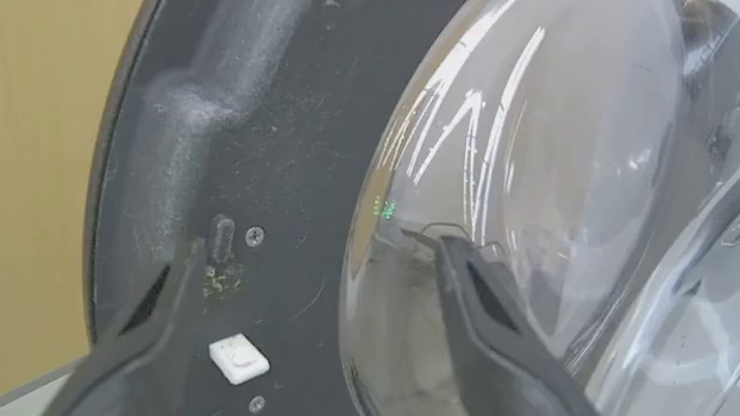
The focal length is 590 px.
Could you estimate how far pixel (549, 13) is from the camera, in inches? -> 9.5
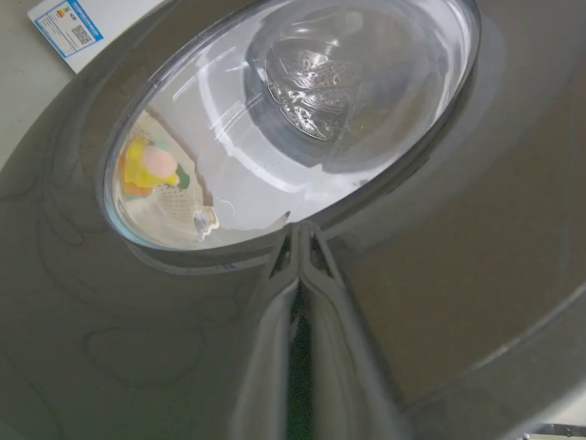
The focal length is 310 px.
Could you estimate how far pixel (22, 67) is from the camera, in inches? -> 18.5
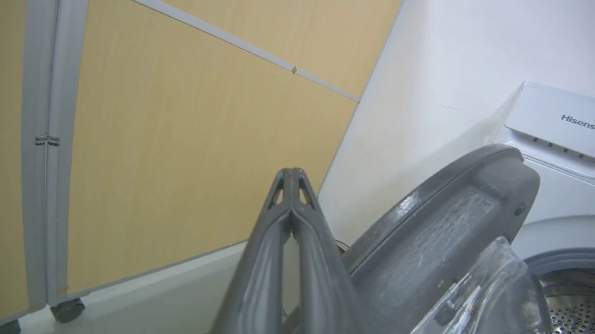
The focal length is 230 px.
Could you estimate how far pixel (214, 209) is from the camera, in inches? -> 28.2
